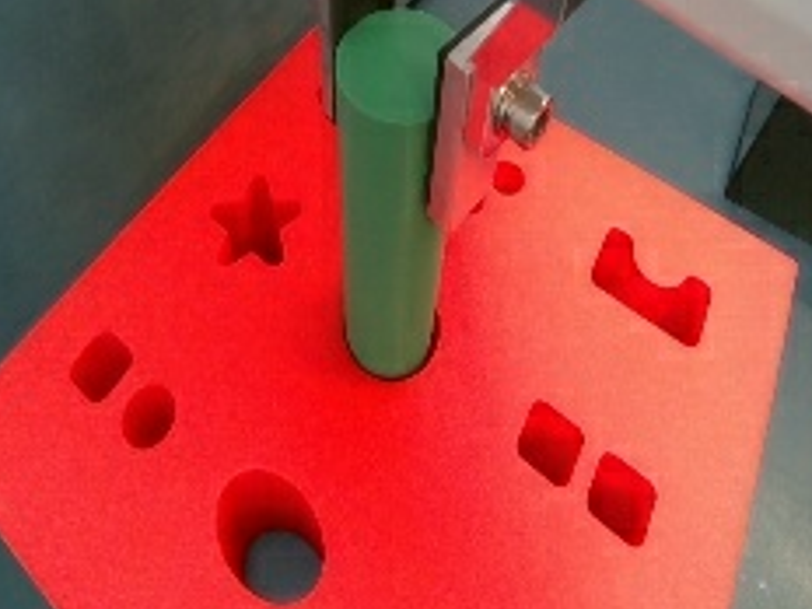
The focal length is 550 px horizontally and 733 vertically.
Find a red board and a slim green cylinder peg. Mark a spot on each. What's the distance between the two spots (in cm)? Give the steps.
Red board: at (561, 502), depth ≈ 17.3 cm
Slim green cylinder peg: at (390, 64), depth ≈ 13.1 cm
Offset in the image plane ≈ 10.9 cm
Depth offset = 17.3 − 13.1 = 4.2 cm
Distance = √(offset in the image plane² + depth offset²) = √(10.9² + 4.2²) = 11.7 cm
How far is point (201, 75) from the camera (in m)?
0.27
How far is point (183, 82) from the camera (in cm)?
26.7
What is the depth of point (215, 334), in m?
0.20
